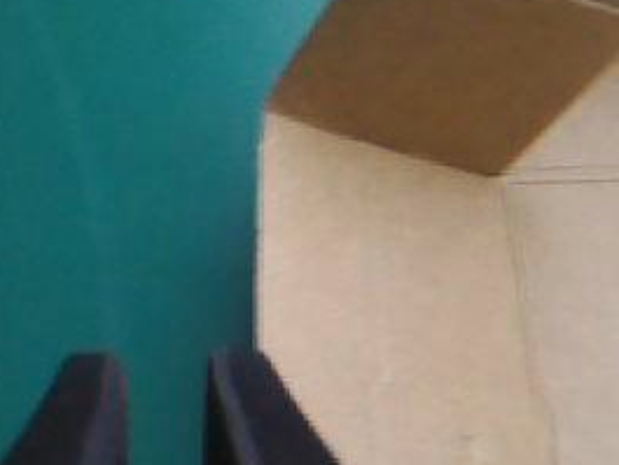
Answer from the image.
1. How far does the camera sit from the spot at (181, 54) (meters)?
It's roughly 0.491 m from the lens.
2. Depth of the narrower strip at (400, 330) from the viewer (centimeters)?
41.4 cm or so.
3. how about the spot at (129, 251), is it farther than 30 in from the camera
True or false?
false
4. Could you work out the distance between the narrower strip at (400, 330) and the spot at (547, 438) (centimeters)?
Just about 5.8 cm.
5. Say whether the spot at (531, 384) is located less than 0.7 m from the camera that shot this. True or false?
true
